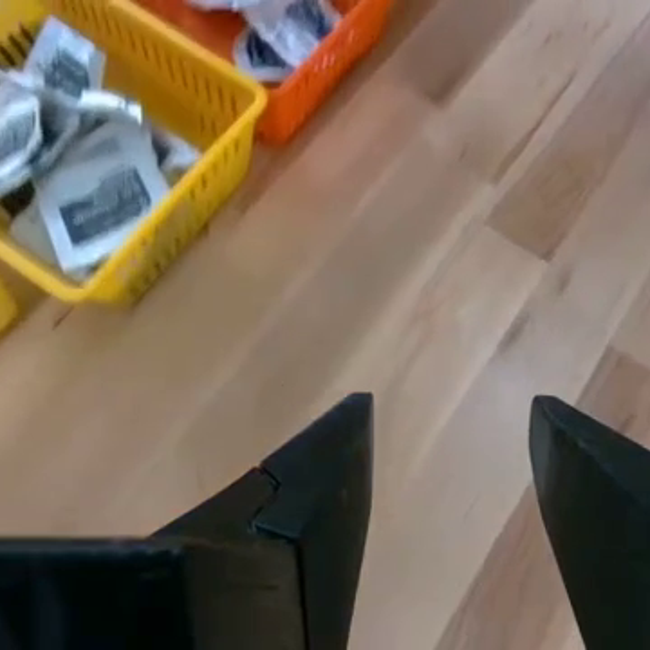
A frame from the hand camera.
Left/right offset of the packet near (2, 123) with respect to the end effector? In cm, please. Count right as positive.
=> -18.3
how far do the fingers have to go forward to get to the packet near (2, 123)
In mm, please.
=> 169
